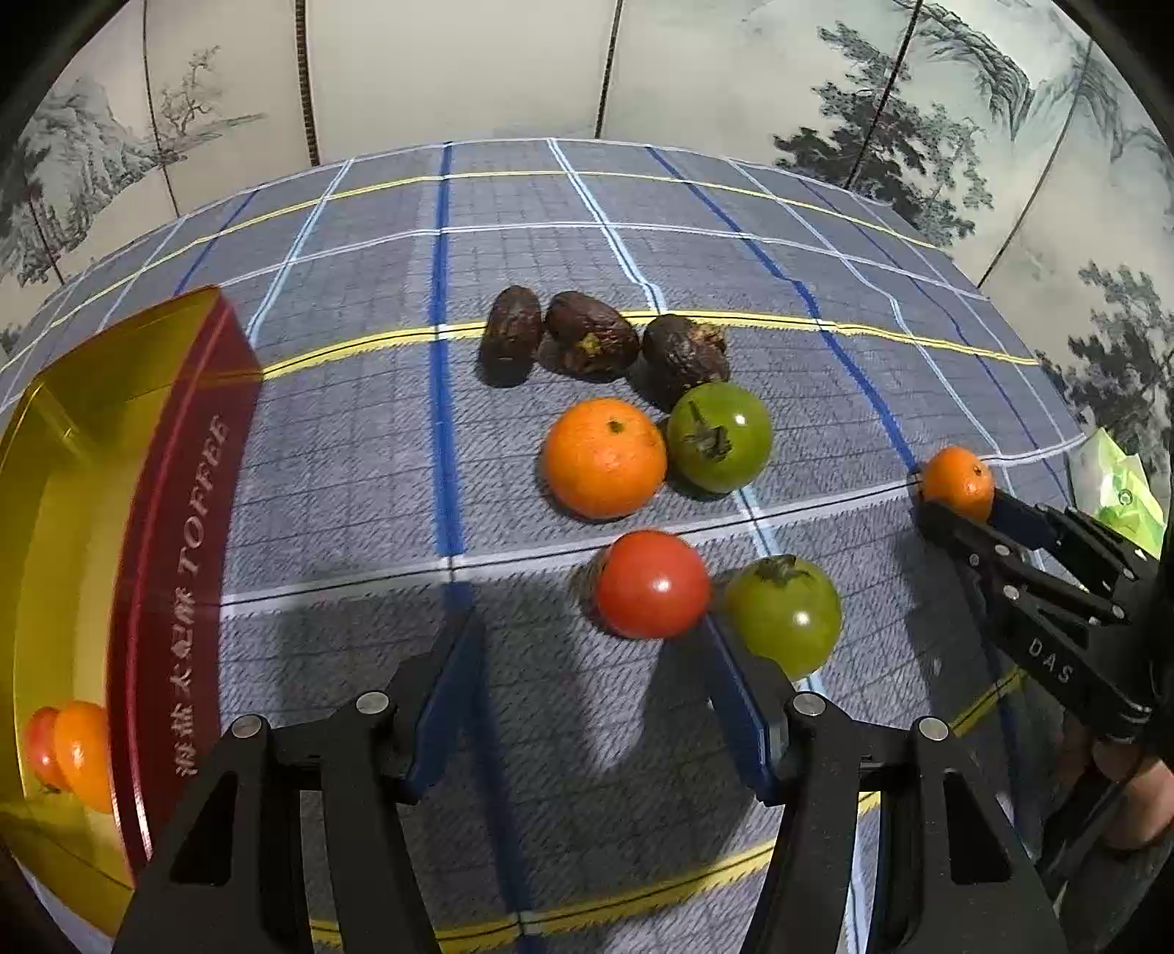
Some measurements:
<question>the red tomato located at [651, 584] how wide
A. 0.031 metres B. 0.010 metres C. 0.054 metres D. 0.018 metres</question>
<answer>A. 0.031 metres</answer>
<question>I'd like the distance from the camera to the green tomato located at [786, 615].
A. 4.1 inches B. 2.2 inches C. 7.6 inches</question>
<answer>A. 4.1 inches</answer>
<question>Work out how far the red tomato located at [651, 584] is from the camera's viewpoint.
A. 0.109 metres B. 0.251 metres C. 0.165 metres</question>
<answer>A. 0.109 metres</answer>
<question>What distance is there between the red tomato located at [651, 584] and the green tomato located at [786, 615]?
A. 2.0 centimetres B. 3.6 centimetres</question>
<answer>B. 3.6 centimetres</answer>
